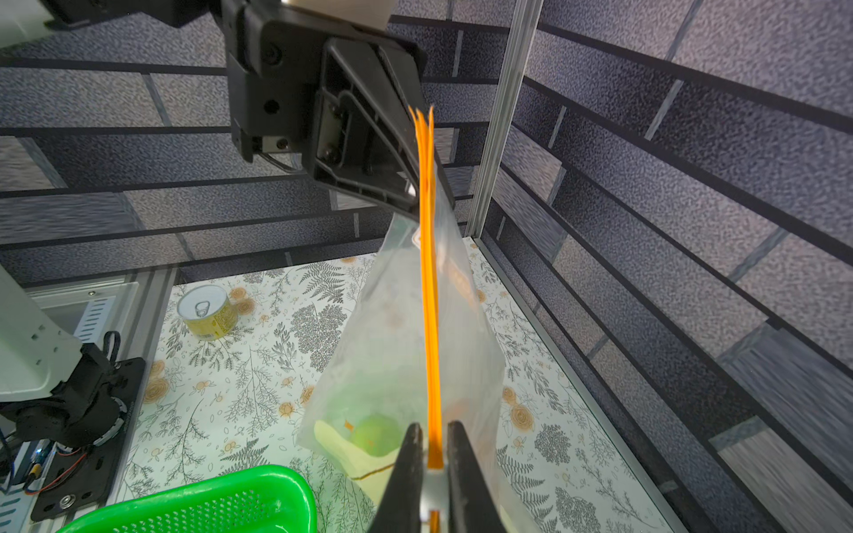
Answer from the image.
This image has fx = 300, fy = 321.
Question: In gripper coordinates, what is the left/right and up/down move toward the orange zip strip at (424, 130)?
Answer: Left: 0.003m, then up: 0.081m.

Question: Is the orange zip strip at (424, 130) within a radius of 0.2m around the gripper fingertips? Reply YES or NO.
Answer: YES.

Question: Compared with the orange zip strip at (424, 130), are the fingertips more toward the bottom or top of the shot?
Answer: Bottom.

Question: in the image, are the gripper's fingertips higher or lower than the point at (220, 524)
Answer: Higher.

